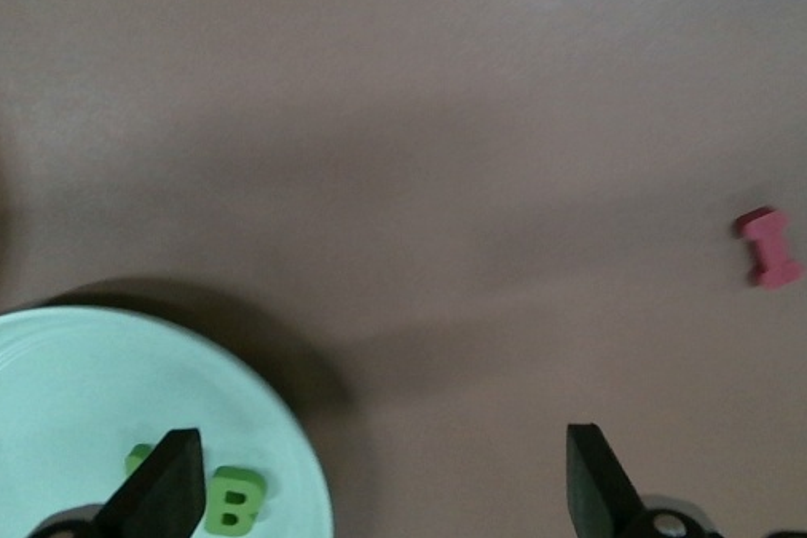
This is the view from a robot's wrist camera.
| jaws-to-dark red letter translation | Right by 0.150 m; up by 0.033 m; forward by 0.089 m |
